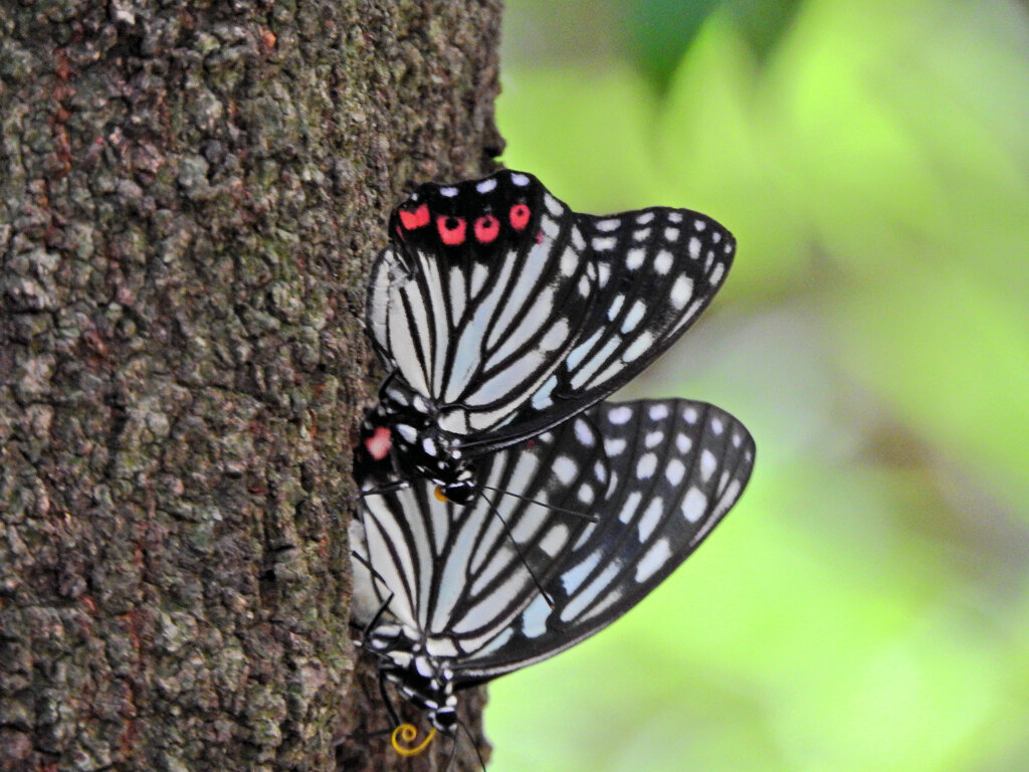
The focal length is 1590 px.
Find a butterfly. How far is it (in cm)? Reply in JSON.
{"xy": [540, 545], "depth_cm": 24.8}
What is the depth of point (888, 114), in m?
0.367
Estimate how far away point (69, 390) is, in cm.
18.6
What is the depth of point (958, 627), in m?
0.360
